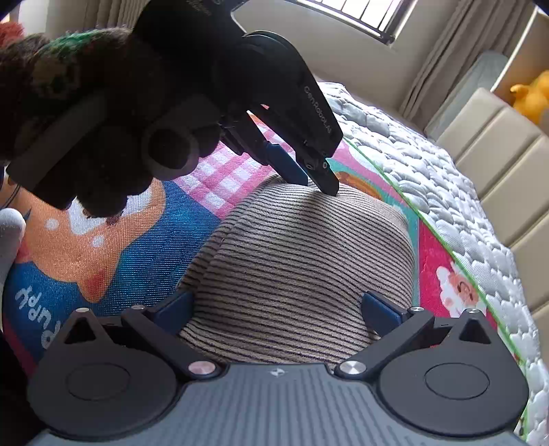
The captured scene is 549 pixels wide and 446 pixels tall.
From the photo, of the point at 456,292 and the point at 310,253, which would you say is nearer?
the point at 310,253

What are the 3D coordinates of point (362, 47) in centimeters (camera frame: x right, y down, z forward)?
(50.7, -109.7, 117.9)

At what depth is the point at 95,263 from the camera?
5.90 inches

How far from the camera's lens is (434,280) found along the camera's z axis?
27.4cm

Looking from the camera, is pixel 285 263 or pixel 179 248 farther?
pixel 179 248

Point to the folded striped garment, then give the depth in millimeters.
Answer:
(302, 260), 142 millimeters

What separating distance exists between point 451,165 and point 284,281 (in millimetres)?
777

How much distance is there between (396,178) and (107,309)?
45.2 cm

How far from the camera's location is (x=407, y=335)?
0.228 ft

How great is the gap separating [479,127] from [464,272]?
0.640m

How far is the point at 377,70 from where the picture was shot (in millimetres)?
1267

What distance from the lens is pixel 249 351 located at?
110 millimetres

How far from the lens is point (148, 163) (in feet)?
0.333

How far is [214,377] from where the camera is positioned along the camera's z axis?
5.5 cm

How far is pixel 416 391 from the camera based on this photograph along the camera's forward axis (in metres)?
0.044

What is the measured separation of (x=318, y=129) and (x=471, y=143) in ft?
2.741

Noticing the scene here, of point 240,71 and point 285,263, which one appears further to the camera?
point 285,263

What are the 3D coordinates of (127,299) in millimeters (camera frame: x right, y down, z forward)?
(-99, 45, 144)
